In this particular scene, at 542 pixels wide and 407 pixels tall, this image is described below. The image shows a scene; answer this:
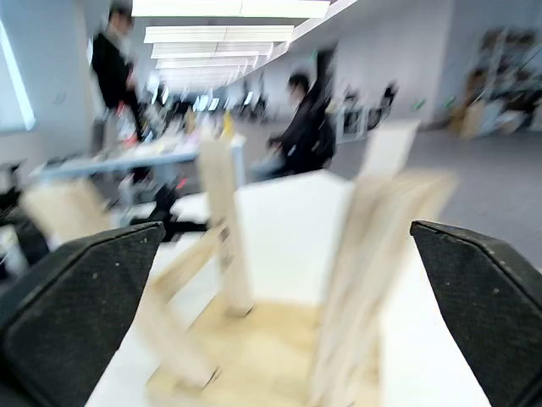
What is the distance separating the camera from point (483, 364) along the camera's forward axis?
0.211 ft

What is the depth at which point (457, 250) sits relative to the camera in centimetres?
7.5

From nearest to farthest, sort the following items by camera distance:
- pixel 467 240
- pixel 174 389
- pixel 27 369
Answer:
pixel 27 369 → pixel 467 240 → pixel 174 389

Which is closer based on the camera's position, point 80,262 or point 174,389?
point 80,262

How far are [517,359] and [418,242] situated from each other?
0.046 meters

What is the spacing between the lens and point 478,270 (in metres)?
0.066

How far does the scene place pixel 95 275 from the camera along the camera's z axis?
65 millimetres

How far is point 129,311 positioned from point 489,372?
9.9 centimetres

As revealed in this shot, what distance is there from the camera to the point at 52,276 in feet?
0.180

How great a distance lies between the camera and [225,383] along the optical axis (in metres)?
0.268

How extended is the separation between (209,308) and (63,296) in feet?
1.081

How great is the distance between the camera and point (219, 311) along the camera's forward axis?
353 mm

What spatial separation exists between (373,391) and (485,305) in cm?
23.8

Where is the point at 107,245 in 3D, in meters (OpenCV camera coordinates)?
(-0.047, 0.008, 0.070)

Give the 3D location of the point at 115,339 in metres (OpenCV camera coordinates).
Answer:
(-0.046, 0.034, 0.072)

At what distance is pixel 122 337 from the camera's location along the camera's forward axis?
0.246 ft

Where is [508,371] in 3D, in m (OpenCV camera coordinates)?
(0.051, 0.035, 0.057)

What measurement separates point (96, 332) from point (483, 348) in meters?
0.097

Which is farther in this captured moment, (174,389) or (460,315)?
(174,389)

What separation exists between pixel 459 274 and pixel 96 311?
3.86 inches

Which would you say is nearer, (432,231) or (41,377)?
(41,377)

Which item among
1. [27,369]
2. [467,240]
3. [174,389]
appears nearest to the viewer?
[27,369]

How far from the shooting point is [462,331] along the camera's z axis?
0.072 meters
